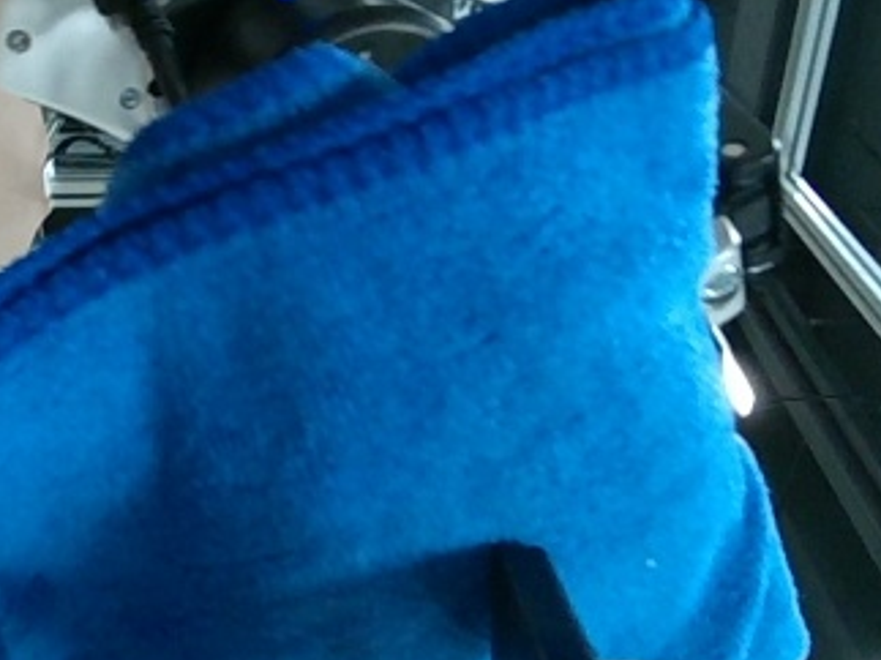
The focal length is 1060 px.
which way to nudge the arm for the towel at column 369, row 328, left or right right
